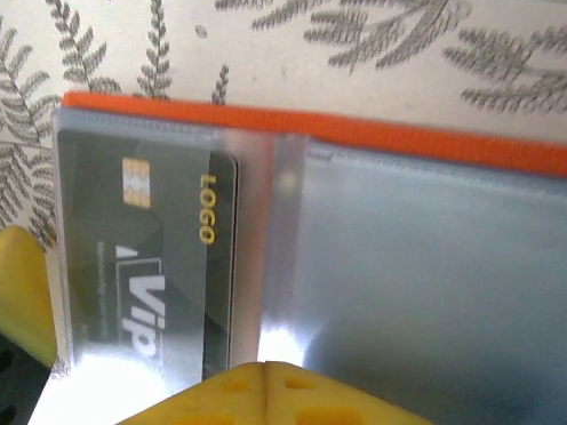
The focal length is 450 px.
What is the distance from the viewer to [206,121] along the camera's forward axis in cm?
10.2

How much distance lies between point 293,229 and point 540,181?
0.149ft

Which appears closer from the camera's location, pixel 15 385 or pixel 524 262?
pixel 524 262

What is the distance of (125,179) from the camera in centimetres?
11.1

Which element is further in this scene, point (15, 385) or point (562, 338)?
point (15, 385)

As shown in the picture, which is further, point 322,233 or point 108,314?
point 108,314

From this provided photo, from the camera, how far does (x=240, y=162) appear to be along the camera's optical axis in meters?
0.097

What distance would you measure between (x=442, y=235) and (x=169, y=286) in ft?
0.218

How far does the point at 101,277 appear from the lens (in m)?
0.124

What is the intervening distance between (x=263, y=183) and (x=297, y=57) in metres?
0.027

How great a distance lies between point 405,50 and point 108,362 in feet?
0.386

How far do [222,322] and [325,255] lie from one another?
0.033 m

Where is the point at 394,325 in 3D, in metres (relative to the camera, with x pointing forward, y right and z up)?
(0.088, 0.022, -0.022)

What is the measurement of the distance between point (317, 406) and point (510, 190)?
48mm

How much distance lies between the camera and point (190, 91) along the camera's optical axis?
104 mm

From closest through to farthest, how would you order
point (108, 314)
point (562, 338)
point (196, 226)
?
point (562, 338), point (196, 226), point (108, 314)

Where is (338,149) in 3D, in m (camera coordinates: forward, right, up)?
(0.088, 0.011, 0.012)

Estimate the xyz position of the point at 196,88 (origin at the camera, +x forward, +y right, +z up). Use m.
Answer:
(0.103, -0.020, 0.029)

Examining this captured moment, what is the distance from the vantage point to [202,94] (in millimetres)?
103

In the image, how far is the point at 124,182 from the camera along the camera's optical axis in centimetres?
11.2

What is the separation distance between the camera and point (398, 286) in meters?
0.087

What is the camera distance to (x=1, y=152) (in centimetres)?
14.1

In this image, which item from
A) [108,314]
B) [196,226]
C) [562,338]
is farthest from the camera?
[108,314]
